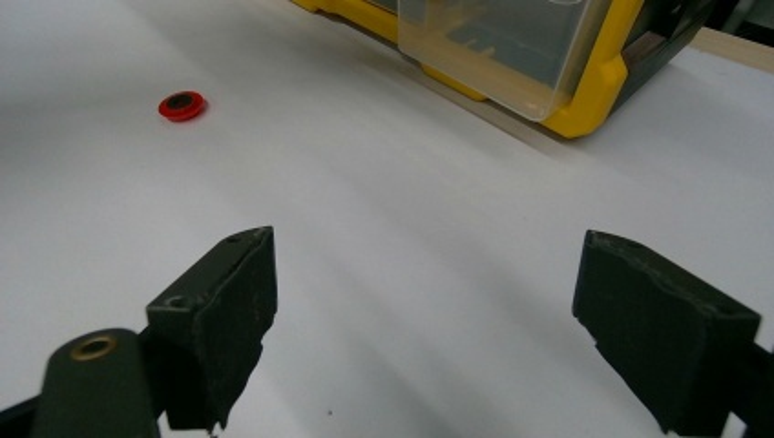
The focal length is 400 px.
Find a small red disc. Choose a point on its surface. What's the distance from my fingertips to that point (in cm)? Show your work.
Where the fingertips would meet: pixel (417, 242), depth ≈ 11.2 cm
Small red disc: pixel (183, 104), depth ≈ 27.1 cm
Forward = object depth - fingertip depth = 27.1 - 11.2 = 15.9 cm
Right of the fingertips ≈ -14.8 cm
Down from the fingertips ≈ -8.5 cm
Distance = √(forward² + right² + down²) = √(15.9² + (-14.8)² + (-8.5)²) = 23.3 cm
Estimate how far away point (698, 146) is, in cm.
24.4
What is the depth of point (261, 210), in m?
0.218
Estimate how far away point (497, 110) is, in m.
0.267
